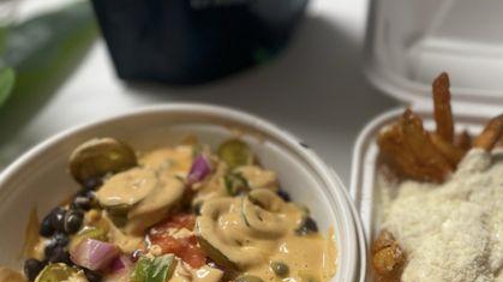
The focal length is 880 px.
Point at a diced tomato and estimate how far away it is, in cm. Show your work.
Pixel: (181, 249)
Edges: (150, 235), (205, 259)
Size in pixels = √((205 - 150)² + (259 - 235)²) = 60 px
Real size ≈ 2.7 cm
Depth = focal length · real size / size in pixels = 880 · 2.7 / 60 = 39.6 cm
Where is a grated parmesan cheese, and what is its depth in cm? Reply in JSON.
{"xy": [483, 238], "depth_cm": 39.1}
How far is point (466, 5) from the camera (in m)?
0.555
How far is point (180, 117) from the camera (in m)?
0.435
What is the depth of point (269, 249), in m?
0.391
